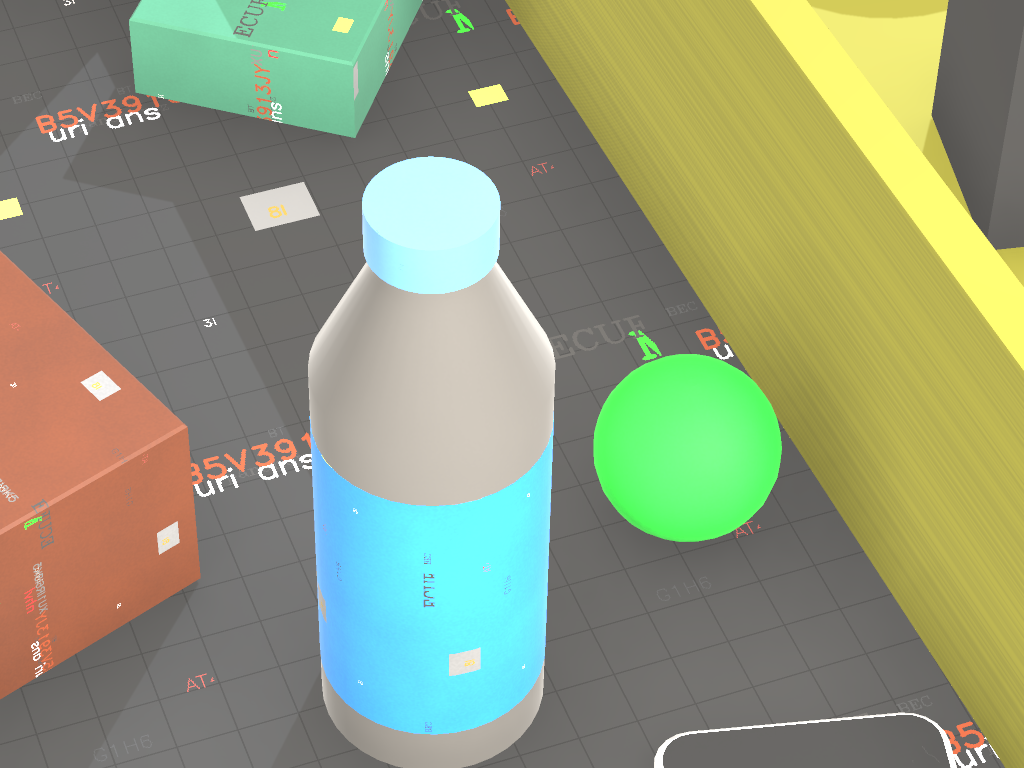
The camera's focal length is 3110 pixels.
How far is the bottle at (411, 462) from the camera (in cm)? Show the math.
Physical size ~ 5.5 cm
Opposite edges: (312, 462), (551, 462)
Apparent size = 551 - 312 = 239 px
Distance from the camera = focal length * physical size / apparent size = 3110 * 5.5 / 239 = 71.6 cm
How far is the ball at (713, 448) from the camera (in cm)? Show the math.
Physical size ~ 4.9 cm
Opposite edges: (593, 448), (781, 448)
Apparent size = 781 - 593 = 188 px
Distance from the camera = focal length * physical size / apparent size = 3110 * 4.9 / 188 = 81.1 cm
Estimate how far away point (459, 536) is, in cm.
71.2
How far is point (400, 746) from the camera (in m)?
0.769
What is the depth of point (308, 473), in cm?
84.4
